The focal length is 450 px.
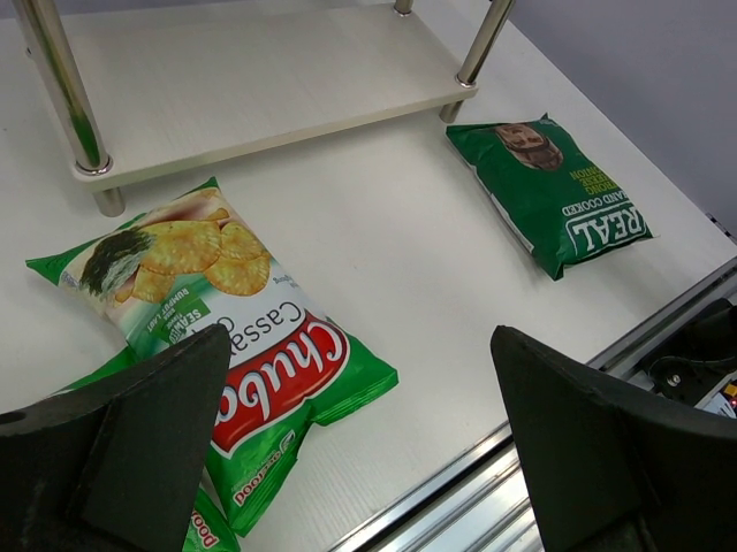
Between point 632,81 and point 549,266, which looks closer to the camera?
point 549,266

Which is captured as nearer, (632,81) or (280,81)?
(280,81)

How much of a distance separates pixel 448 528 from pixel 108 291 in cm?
34.0

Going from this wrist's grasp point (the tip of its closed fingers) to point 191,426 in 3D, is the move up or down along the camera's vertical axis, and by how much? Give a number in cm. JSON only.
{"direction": "down", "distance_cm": 1.8}

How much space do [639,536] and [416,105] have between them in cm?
55.3

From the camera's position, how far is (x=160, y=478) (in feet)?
0.322

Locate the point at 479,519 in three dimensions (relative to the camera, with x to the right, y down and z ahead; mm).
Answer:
(96, 210, 390)

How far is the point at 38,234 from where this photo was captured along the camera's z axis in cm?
42.3

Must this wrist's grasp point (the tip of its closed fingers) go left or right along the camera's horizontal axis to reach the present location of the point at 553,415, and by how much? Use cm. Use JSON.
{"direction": "right", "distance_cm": 4.4}

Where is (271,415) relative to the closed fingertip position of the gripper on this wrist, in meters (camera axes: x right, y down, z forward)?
(-0.070, 0.079, 0.174)

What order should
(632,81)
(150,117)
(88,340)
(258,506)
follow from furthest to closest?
(632,81) → (150,117) → (88,340) → (258,506)

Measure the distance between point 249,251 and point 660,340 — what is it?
0.495 meters

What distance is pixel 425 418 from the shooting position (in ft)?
1.391

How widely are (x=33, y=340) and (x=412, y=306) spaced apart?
34.7 cm

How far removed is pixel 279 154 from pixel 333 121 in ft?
0.277

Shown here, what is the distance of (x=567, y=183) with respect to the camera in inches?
21.60

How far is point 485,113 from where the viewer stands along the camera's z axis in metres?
0.689

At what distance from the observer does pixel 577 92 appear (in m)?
0.788

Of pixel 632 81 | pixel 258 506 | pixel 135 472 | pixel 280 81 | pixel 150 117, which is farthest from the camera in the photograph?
pixel 632 81

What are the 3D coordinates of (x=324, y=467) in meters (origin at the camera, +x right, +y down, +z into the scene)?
(-0.039, 0.160, 0.381)

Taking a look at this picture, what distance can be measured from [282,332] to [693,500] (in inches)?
12.17

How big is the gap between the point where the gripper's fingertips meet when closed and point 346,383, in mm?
225

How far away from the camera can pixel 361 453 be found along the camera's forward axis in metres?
0.394

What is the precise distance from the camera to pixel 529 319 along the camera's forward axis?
0.512m

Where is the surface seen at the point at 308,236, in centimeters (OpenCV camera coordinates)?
(-6.8, -4.8, 49.5)

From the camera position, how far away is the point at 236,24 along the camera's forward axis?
1.800ft

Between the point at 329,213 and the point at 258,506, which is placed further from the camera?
the point at 329,213
